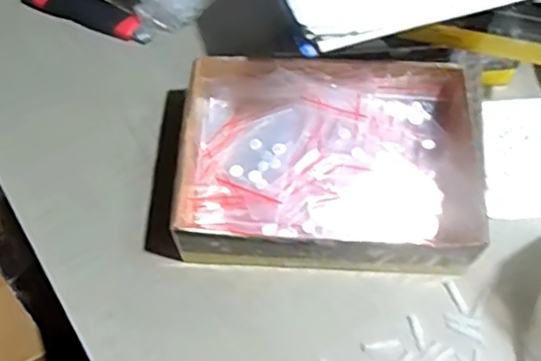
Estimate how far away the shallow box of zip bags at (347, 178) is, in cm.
56.3
